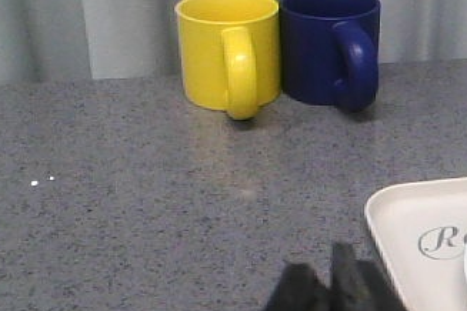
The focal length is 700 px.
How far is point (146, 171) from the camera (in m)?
0.515
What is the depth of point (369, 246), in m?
0.438
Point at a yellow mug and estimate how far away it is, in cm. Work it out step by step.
Position in the image: (229, 27)
Opposite edges: (182, 57), (279, 53)
Apparent span = √((279 − 182)² + (57 − 53)²) = 97 px
Physical span ≈ 8.3 cm
Distance = focal length × physical span / apparent span = 700 × 8.3 / 97 = 59.9 cm
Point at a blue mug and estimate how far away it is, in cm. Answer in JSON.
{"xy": [330, 24], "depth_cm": 57.2}
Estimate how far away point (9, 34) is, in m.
0.641
